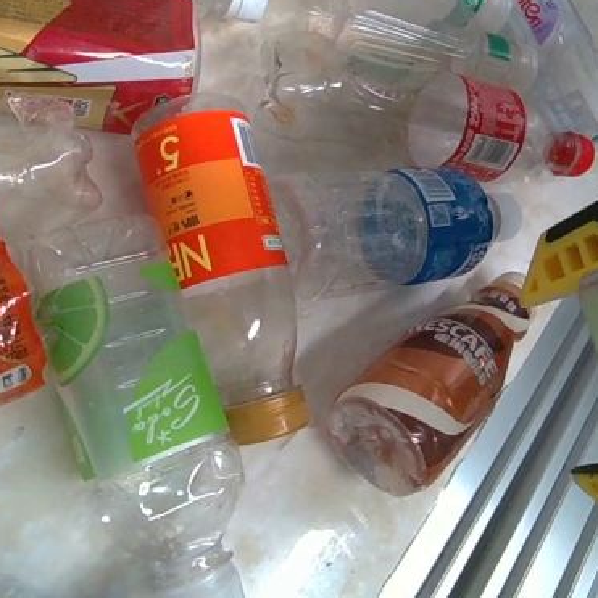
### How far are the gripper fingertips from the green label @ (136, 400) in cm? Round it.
15 centimeters

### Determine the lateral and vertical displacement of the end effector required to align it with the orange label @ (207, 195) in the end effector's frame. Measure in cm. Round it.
4 centimeters to the left, 3 centimeters down

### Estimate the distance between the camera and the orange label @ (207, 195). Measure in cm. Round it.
28 centimeters

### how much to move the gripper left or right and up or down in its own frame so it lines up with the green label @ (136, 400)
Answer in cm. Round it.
6 centimeters to the left, 8 centimeters down

